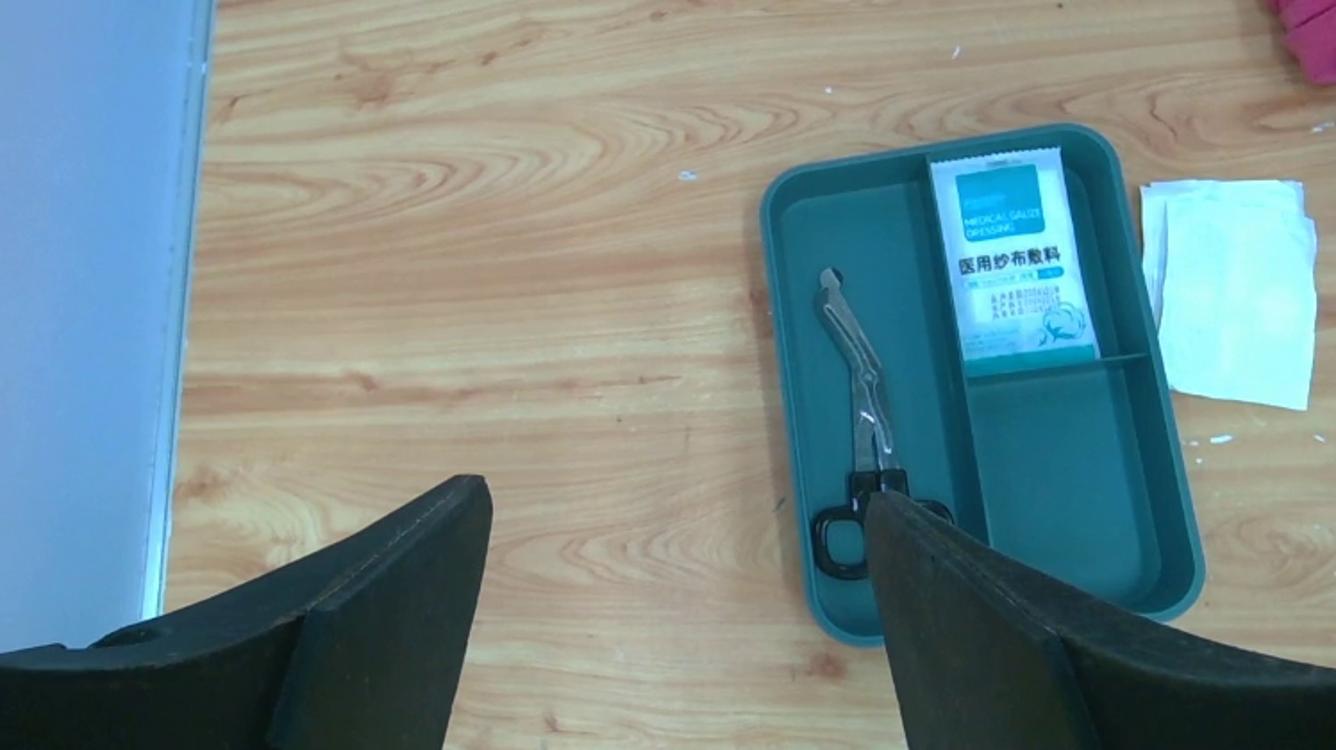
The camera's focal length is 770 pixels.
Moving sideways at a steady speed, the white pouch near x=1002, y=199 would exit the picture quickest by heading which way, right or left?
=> right
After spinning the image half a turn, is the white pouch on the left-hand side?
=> yes
